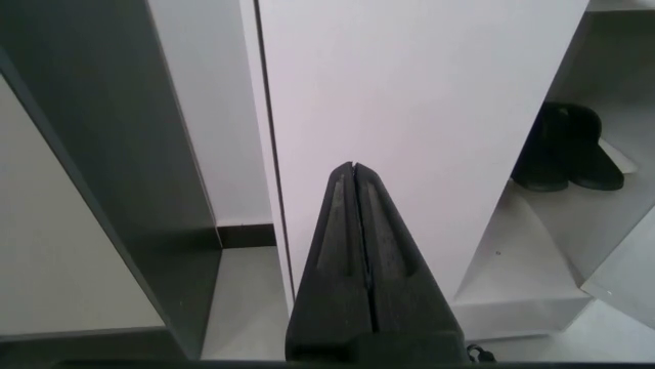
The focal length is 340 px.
Measured from the camera, point 640,271 is 50.1 cm away.
Of point 230,109 and point 432,119, the more distant from the viewpoint is point 230,109.
The camera is separated from point 204,116 by 63.9 cm.
Measured from the camera, point 615,233 is 51.4 cm away.
Point 230,109 and point 432,119 sit about 41.9 cm from each other.
Measured in 3D, the distance from point 615,233 to point 598,54 is 29.8 cm.
